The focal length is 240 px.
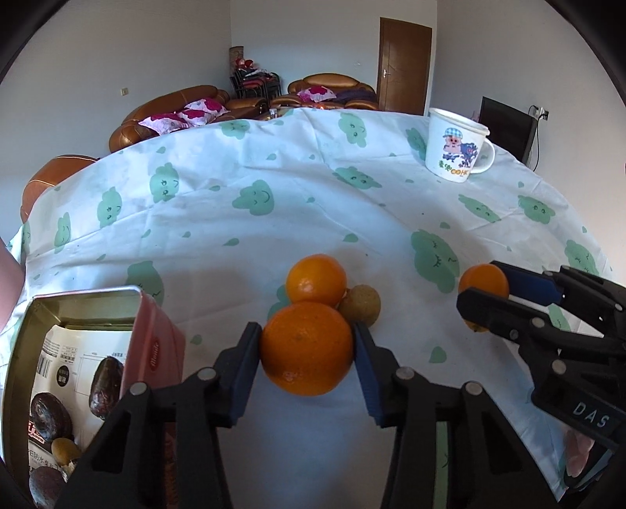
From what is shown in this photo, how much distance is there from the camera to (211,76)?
268.2cm

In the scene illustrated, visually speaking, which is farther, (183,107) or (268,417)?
(183,107)

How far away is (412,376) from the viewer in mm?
73

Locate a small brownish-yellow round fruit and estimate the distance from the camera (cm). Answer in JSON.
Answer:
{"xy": [361, 304], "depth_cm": 13.0}

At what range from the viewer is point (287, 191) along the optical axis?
25.0cm

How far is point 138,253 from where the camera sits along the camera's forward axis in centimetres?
19.1

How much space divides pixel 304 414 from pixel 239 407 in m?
0.05

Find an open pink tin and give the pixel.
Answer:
(84, 295)

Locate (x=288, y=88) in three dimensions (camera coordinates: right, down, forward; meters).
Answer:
(-0.288, -2.956, 3.124)

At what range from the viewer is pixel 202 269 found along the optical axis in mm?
176

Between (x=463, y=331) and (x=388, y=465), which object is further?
(x=463, y=331)

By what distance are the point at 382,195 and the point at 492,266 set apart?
16.1cm

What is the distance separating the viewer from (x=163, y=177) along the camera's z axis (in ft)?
0.85

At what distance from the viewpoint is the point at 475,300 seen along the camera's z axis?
0.327 feet

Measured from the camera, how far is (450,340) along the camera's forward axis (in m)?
0.13

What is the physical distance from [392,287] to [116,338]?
0.681 ft

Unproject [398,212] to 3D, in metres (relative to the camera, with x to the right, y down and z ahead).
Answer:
(0.092, -0.055, 0.223)

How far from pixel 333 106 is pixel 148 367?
3159mm

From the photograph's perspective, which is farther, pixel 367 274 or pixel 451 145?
pixel 451 145
